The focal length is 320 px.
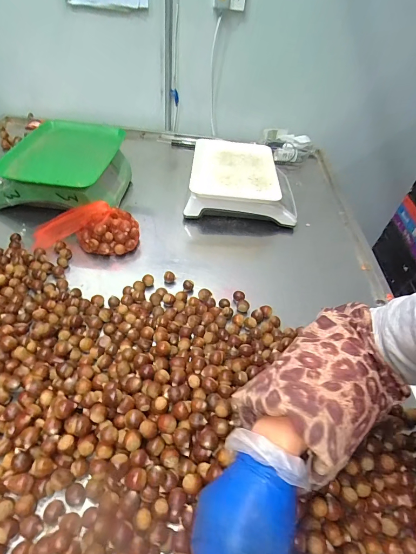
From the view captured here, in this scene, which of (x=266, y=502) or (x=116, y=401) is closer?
(x=266, y=502)

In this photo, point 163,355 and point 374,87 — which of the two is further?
point 374,87

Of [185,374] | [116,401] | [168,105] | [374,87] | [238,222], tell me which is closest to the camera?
[116,401]

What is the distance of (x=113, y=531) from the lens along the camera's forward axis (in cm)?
34.1

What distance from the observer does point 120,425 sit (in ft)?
1.37

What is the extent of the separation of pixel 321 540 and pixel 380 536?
90 millimetres

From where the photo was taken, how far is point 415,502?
393 millimetres

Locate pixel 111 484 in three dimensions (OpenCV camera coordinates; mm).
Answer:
(-111, 238, 370)

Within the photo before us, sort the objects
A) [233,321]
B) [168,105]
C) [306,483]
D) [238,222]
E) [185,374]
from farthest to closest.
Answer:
[168,105] > [238,222] > [233,321] > [185,374] > [306,483]

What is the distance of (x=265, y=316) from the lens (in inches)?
23.29

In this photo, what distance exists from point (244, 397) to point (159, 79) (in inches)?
40.67

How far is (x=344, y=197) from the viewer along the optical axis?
111.3cm

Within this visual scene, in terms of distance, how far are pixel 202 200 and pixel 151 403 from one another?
1.544 ft

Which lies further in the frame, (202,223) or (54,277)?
(202,223)

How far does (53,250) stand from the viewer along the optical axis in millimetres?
668

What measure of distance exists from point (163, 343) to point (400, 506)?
0.37 metres

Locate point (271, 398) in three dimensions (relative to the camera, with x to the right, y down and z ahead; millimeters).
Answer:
(59, 114, 302)

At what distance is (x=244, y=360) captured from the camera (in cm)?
50.9

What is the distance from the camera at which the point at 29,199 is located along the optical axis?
70.6 cm

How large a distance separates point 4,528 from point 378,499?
1.409 ft

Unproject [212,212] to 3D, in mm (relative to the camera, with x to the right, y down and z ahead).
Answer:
(11, -155, 776)

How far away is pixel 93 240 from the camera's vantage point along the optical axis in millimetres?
655

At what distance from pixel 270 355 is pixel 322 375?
0.686 ft
